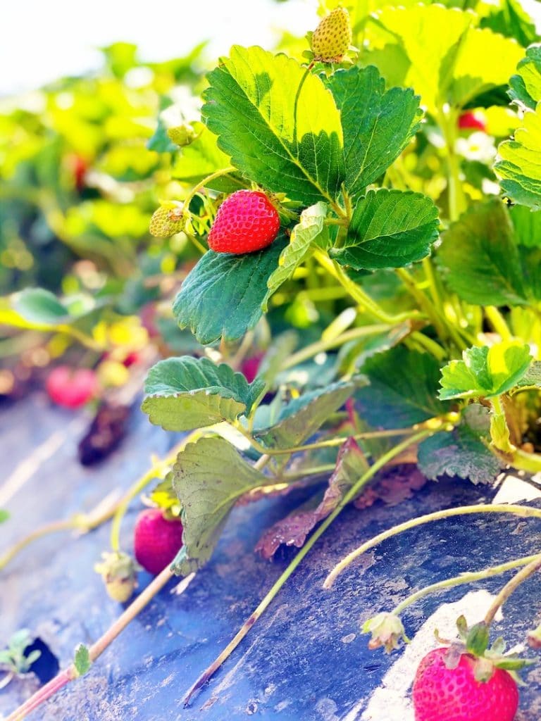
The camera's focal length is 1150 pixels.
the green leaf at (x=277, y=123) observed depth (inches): 18
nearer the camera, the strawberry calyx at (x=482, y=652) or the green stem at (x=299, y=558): strawberry calyx
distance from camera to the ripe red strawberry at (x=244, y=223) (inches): 17
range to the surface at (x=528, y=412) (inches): 22
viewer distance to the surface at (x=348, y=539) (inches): 20
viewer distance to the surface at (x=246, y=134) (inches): 18
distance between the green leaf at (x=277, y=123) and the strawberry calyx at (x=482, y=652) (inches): 8
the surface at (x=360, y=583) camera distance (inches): 19
